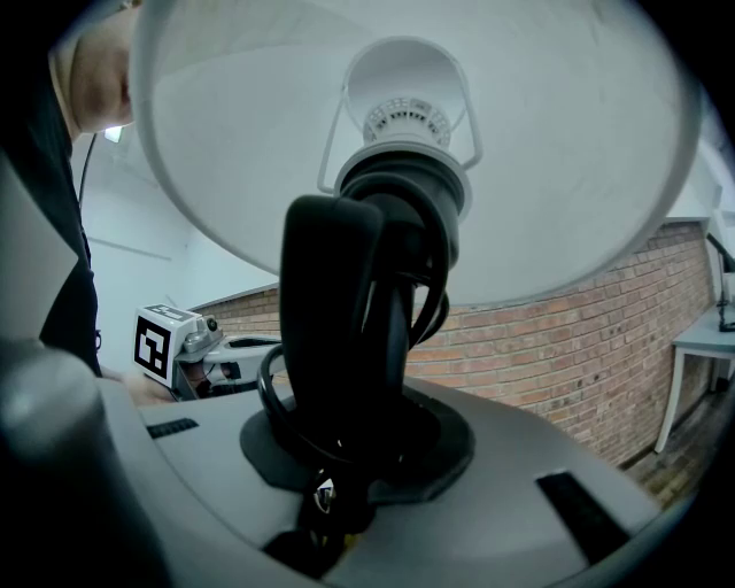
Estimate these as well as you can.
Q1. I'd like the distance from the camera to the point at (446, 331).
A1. The point at (446, 331) sits about 659mm away.

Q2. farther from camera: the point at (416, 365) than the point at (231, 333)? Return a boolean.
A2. False

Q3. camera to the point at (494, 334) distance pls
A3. The point at (494, 334) sits about 584mm away.

